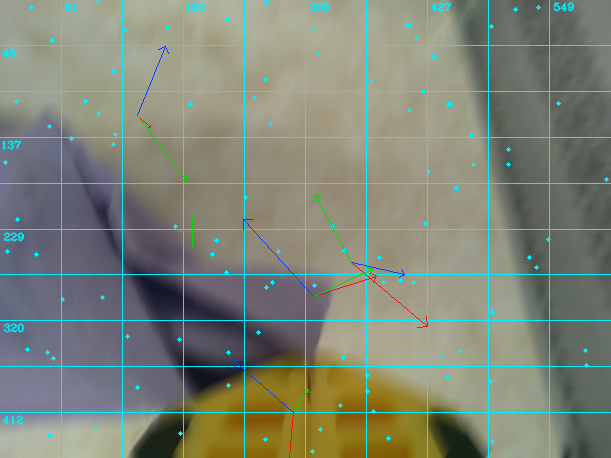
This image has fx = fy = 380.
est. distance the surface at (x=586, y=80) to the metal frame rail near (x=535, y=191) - 137 millimetres.
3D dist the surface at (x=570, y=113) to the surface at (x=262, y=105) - 367 millimetres.
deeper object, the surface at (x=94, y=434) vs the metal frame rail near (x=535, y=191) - The metal frame rail near (x=535, y=191).
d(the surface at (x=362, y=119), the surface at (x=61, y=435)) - 396 millimetres.
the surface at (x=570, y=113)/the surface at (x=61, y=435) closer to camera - The surface at (x=61, y=435).
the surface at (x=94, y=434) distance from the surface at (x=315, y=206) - 258 millimetres.
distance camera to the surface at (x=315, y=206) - 375 millimetres.
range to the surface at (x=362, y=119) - 428 millimetres.
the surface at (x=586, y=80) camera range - 427 millimetres.
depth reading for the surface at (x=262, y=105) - 395 millimetres.
